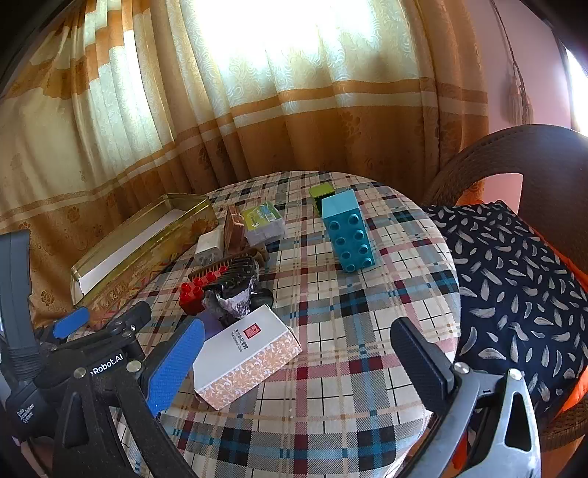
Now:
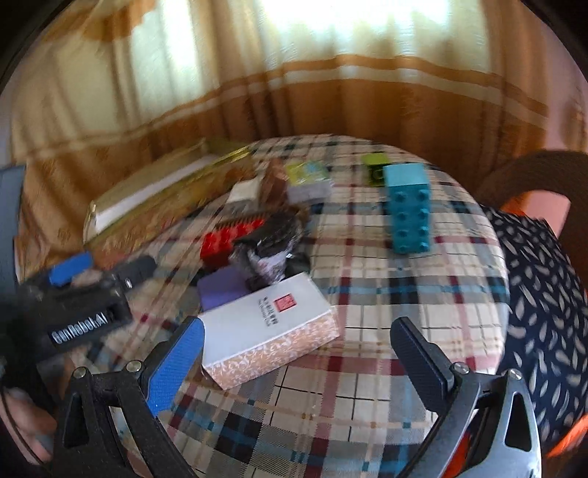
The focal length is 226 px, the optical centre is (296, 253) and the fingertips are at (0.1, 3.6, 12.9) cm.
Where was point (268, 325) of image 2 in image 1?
[241, 350]
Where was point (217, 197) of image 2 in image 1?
[186, 250]
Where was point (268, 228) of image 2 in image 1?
[232, 272]
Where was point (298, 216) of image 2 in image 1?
[256, 257]
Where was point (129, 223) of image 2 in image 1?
[112, 282]
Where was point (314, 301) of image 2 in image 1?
[275, 325]
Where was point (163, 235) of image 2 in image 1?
[144, 291]
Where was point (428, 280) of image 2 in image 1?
[376, 289]
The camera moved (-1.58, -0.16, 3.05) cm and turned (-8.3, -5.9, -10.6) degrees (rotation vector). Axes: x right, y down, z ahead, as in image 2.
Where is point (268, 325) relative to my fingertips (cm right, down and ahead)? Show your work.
Match in image 1: (241, 350)
Lens distortion: too large to triangulate
Estimated depth: about 11.5 cm
Right of the camera: about -1.5 cm
Down from the camera: about 3.8 cm
Offset = (right, down, depth) - fingertips = (-1.5, 3.8, 11.5) - (0.1, 3.6, 12.9) = (-1.6, 0.2, -1.4) cm
Is that point where the fingertips would close? yes
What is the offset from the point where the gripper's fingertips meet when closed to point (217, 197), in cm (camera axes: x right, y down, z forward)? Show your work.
Match in image 1: (186, 250)
Lens distortion: small
Without the rotation = (186, 250) rotated by (8.3, 5.9, 10.6) degrees = (217, 200)
Shift in y = 200 - 197 = 3 px, too small to triangulate
Estimated depth: about 30.9 cm
Right of the camera: about -11.5 cm
Down from the camera: about -8.2 cm
Offset = (right, down, depth) - fingertips = (-11.5, -8.2, 30.9) - (0.1, 3.6, 12.9) = (-11.6, -11.8, 18.0) cm
Is that point where the fingertips would close? no
